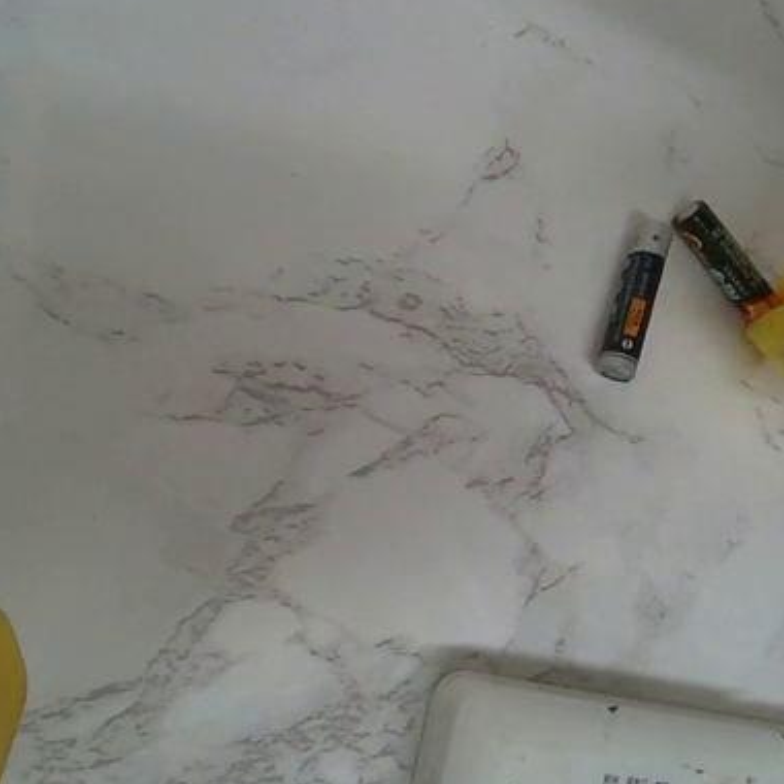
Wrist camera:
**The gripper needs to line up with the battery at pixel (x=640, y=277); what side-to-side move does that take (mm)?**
53 millimetres to the right.

